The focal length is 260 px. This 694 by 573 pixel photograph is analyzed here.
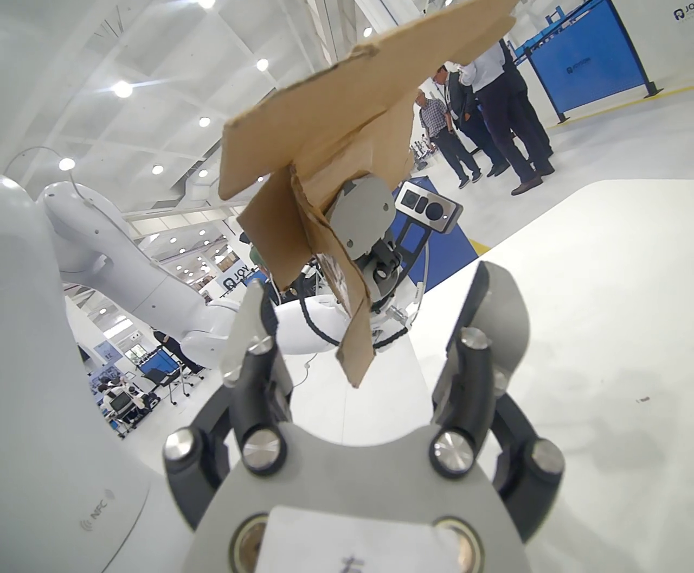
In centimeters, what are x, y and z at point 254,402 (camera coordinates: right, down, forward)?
(-2.7, 3.5, 7.0)

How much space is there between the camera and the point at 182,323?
16.32 inches

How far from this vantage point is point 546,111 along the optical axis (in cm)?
379.5

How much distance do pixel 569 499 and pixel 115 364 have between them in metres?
5.771

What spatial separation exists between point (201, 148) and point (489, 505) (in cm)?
646.9

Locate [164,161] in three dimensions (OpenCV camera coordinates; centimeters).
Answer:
(-367.3, -217.1, 481.2)

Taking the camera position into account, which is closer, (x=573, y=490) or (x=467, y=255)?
(x=573, y=490)

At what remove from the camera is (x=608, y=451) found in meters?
0.229

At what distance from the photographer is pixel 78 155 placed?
3600mm

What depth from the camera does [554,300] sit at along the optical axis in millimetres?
423

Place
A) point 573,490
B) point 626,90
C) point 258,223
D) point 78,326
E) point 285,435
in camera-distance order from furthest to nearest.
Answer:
point 78,326
point 626,90
point 573,490
point 258,223
point 285,435

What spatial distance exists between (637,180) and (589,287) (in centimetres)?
35.5

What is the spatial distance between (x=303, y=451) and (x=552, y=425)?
34.1 cm

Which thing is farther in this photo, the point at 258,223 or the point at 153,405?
the point at 153,405

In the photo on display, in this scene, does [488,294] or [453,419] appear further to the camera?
[488,294]

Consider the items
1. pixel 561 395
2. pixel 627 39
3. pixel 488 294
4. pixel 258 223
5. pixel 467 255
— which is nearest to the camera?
pixel 488 294

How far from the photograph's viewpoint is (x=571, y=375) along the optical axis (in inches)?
12.23

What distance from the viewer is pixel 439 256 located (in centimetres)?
151.5

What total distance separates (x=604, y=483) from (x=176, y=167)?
6623 mm

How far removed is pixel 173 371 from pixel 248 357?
17.074 feet

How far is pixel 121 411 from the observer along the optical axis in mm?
3689

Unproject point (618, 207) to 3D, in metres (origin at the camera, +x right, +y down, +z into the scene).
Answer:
(0.525, -0.135, 0.508)

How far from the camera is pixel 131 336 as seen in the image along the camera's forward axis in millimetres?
4746
